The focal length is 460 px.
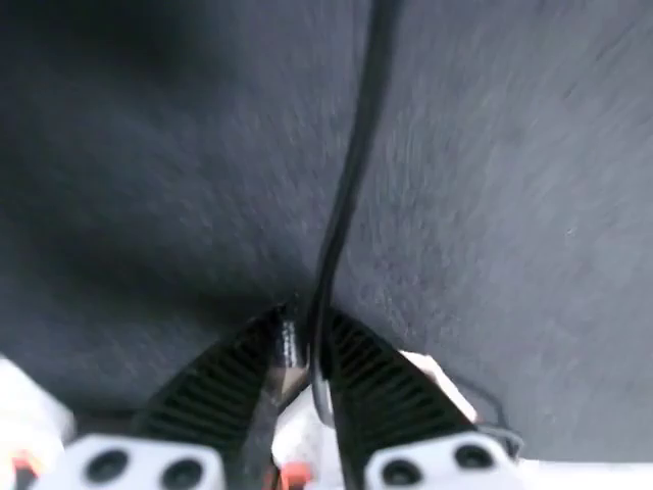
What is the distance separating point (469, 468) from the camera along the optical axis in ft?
0.25

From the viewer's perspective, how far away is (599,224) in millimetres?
206

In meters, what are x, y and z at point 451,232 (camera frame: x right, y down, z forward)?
(0.051, -0.006, 0.210)

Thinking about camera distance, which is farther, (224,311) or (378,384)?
(224,311)

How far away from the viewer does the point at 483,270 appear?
8.60 inches

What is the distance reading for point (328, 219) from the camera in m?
0.21

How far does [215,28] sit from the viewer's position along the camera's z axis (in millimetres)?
176

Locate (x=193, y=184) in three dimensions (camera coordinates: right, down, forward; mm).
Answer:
(-64, -27, 201)

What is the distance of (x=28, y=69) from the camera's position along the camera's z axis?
0.602ft

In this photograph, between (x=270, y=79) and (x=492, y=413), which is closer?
(x=270, y=79)

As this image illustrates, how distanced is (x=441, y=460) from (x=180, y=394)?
5.0 cm

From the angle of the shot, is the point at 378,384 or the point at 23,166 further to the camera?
the point at 23,166

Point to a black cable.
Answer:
(352,153)

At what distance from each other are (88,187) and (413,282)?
154 millimetres

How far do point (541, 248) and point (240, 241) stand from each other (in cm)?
13.8

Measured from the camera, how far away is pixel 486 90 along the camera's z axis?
0.18m

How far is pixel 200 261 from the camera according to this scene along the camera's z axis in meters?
0.22

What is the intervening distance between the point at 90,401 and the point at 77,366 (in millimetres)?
26
